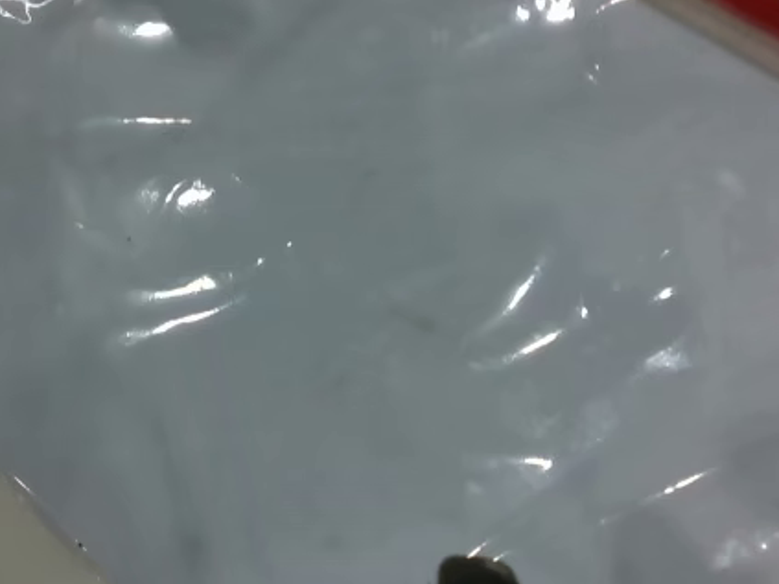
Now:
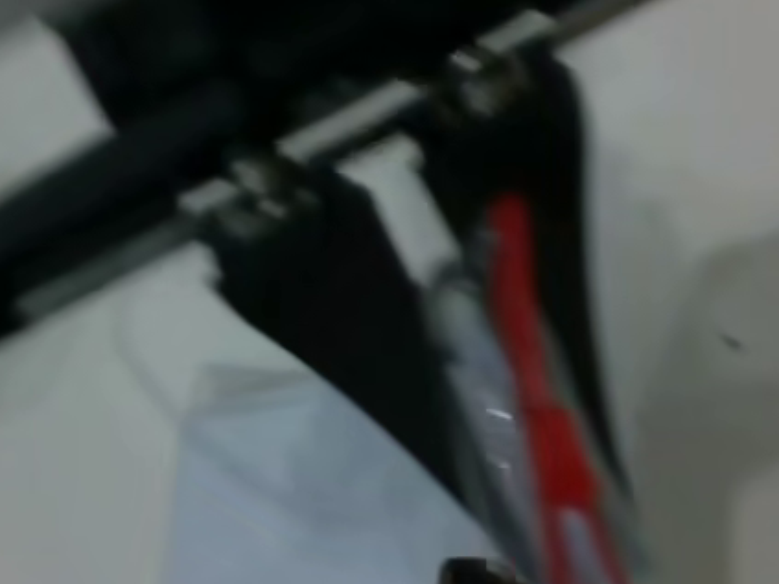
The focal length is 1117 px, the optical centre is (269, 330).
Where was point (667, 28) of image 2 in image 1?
out of view
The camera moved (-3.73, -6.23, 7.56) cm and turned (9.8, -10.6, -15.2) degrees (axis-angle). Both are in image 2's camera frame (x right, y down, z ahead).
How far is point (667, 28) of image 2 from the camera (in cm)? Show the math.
Same point in image 1: out of view, so can't triangulate
Depth ≈ 31.2 cm
